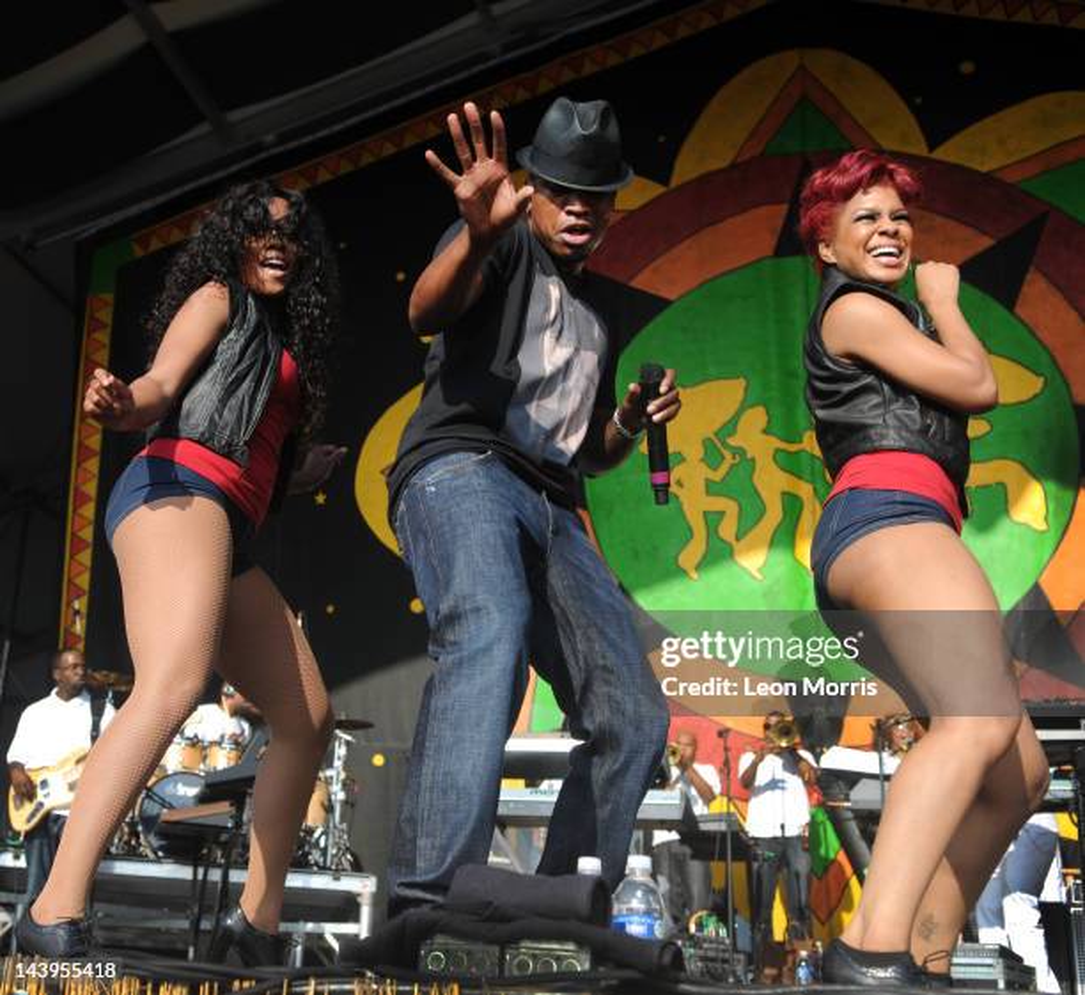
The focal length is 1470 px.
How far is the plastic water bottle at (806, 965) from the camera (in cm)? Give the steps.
Edge pixels: (805, 948), (805, 986)
Physical size ~ 19.1 cm
Size in the image = 986 - 948 = 38 px
Distance from the camera = focal length * physical size / size in the image = 1470 * 19.1 / 38 = 738.9 cm
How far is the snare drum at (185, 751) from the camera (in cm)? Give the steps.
Edge pixels: (162, 759), (204, 759)
Physical size ~ 24.3 cm
Size in the image = 204 - 162 = 42 px
Distance from the camera = focal length * physical size / size in the image = 1470 * 24.3 / 42 = 850.5 cm
